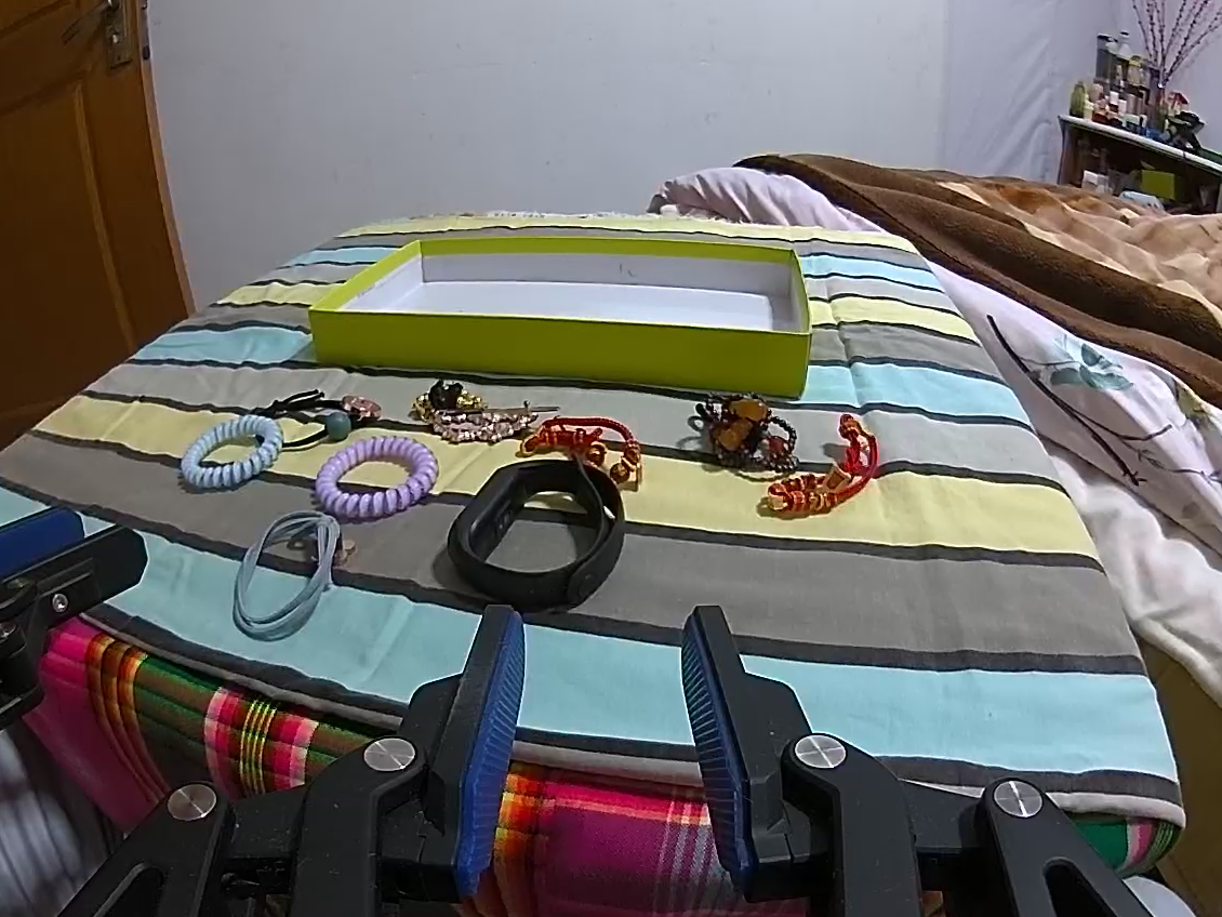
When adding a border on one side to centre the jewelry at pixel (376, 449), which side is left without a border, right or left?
Right
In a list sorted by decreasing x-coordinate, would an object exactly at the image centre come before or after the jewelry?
Before
